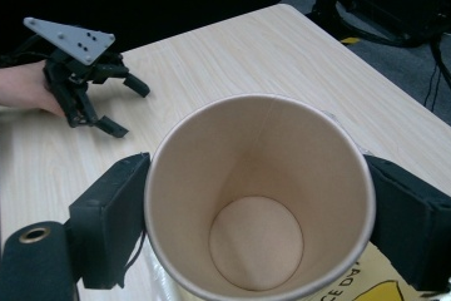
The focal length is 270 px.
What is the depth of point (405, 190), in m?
0.072
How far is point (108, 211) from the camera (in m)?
0.065
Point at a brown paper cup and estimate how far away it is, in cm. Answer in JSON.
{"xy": [261, 191], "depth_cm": 16.3}
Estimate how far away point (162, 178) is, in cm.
9.4
